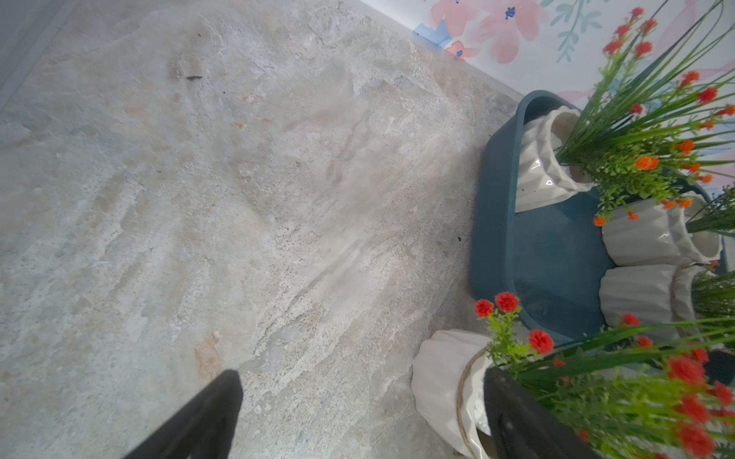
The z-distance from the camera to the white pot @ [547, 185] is twenty-seven centimetres.
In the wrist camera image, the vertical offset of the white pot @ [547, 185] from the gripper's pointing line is one centimetre up.
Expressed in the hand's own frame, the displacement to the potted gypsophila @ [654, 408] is twelve centimetres to the right, two centimetres down and zero centimetres forward.
